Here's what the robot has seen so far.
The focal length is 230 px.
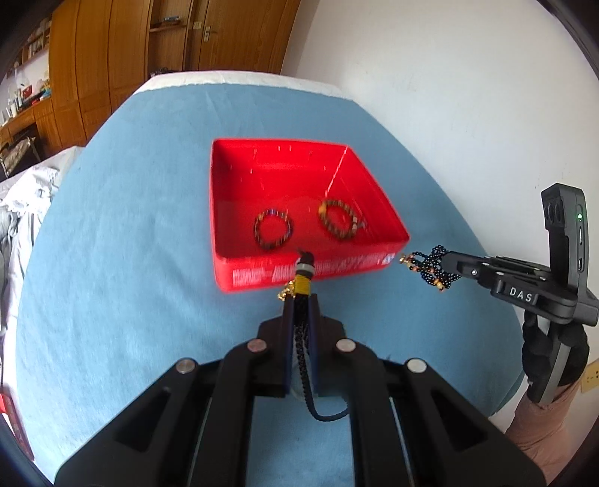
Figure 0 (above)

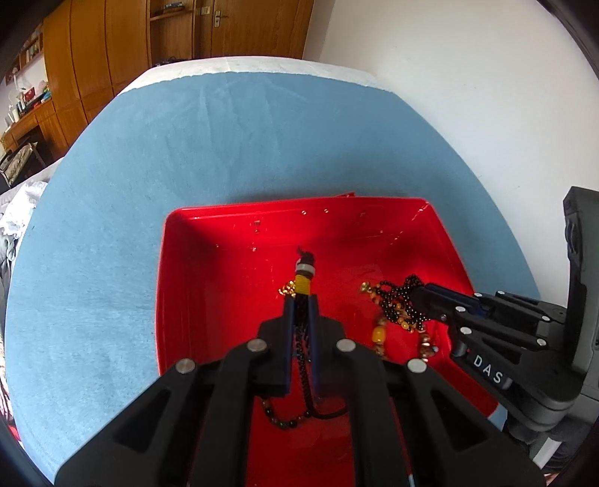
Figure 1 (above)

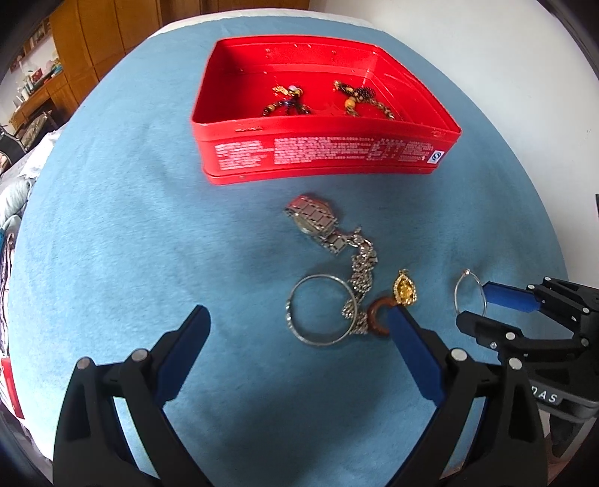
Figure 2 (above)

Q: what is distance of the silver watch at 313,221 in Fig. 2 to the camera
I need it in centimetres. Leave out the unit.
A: 16.7
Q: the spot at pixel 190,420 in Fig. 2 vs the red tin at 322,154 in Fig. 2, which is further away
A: red tin at 322,154 in Fig. 2
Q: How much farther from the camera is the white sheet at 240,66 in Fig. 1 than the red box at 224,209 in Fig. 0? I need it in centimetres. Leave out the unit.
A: 23.8
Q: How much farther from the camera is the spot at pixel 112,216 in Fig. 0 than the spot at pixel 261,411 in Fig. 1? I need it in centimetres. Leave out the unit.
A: 11.7
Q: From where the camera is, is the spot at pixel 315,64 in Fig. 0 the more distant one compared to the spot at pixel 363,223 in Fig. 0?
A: Yes
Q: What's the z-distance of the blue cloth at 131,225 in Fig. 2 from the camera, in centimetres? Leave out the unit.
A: 16.0
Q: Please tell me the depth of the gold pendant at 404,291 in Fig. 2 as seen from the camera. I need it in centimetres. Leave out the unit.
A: 16.3
